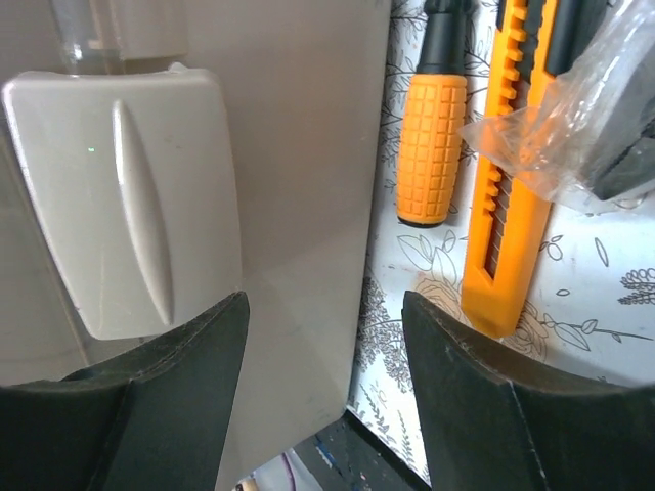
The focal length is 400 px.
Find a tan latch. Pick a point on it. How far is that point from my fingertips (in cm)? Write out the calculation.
Where the fingertips would meet: pixel (324, 303), depth: about 14.9 cm
Tan latch: pixel (133, 194), depth: about 11.6 cm
Forward = object depth - fingertip depth = 11.6 - 14.9 = -3.3 cm
Right of the fingertips: about -5.5 cm
Down from the fingertips: about -3.6 cm
Straight-line distance = sqrt(forward^2 + right^2 + down^2) = sqrt((-3.3)^2 + (-5.5)^2 + (-3.6)^2) = 7.4 cm
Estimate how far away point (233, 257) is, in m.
0.143
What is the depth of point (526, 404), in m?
0.058
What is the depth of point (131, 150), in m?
0.110
